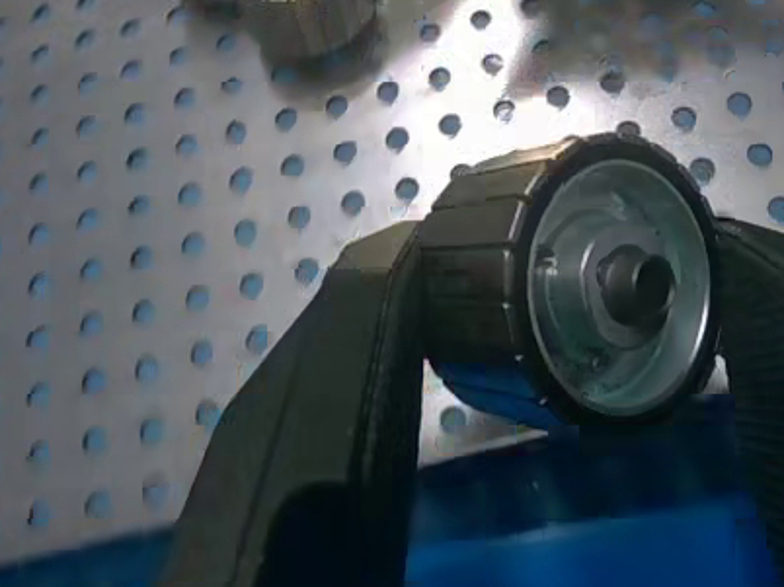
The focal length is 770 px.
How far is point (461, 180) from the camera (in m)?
0.112
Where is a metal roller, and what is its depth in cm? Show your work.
Location: (566, 252)
Edges: (562, 143), (576, 421)
Size in the image = √((576 − 562)² + (421 − 143)²) = 278 px
Actual size ≈ 3.4 cm
Distance from the camera = focal length × actual size / size in the image = 770 × 3.4 / 278 = 9.4 cm
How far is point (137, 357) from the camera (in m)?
0.199
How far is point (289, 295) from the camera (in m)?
0.198
